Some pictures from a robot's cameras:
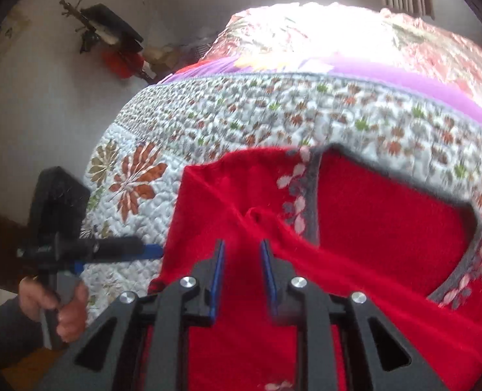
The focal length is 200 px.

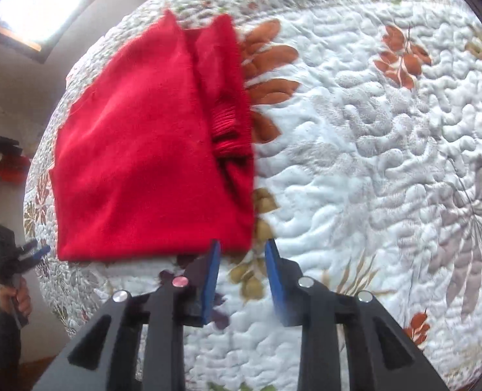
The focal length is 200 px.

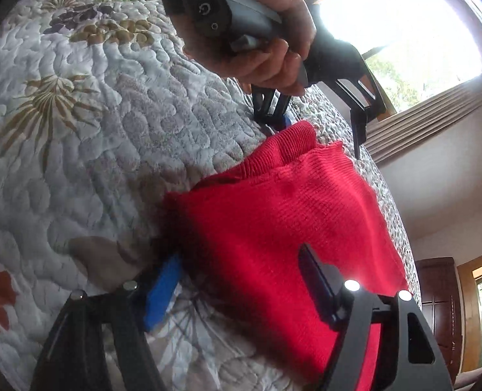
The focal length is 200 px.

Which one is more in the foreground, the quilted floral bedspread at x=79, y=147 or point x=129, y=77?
The quilted floral bedspread at x=79, y=147

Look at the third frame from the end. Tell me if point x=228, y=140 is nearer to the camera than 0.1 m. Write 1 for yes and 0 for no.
0

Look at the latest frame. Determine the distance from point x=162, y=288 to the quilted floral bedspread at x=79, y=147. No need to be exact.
0.10 m

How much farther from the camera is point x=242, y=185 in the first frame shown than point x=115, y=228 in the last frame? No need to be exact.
0.11 m

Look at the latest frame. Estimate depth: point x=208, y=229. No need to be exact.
0.11 m

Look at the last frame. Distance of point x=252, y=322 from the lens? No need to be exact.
0.11 m

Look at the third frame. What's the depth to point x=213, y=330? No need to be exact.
0.10 m

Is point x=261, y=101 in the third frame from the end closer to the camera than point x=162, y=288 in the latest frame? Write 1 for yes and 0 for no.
0

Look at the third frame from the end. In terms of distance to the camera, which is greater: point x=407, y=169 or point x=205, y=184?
Point x=205, y=184

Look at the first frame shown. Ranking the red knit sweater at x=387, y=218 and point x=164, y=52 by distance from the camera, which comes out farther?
Point x=164, y=52

